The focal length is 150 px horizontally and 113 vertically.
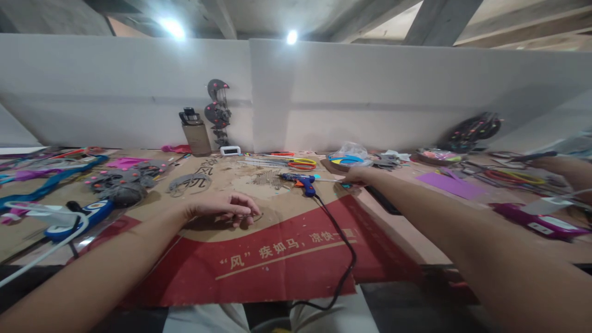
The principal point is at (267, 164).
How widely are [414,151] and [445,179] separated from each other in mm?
235

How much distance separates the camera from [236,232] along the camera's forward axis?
0.946ft

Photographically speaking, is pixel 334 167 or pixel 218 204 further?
pixel 334 167

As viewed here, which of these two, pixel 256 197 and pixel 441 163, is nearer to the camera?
pixel 256 197

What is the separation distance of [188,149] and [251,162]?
0.32 meters

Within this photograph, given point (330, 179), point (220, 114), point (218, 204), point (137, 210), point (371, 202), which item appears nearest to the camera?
point (218, 204)

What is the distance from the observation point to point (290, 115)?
1.959ft

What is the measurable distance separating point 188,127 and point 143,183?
12.07 inches

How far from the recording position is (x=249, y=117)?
1.872 ft

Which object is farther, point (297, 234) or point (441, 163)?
point (441, 163)

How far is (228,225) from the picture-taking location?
0.992ft

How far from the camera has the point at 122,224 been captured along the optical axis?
300mm

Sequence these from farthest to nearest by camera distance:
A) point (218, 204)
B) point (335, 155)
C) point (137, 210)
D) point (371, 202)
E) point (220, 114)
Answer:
point (335, 155) > point (220, 114) > point (371, 202) > point (137, 210) > point (218, 204)

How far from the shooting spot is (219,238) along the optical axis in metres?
0.28

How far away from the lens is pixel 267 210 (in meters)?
0.35

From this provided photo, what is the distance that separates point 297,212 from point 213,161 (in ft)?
1.35

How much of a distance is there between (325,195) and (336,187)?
2.65 inches

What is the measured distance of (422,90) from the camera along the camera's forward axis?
21.93 inches

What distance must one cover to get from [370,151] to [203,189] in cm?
83.0

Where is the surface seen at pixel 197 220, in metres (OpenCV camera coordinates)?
(-0.148, 0.158, 0.311)

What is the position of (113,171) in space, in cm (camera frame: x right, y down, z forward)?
(-46.7, 2.7, 44.2)

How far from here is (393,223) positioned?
335mm

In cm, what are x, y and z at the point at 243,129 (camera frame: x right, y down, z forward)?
(-9.6, -19.4, 60.1)
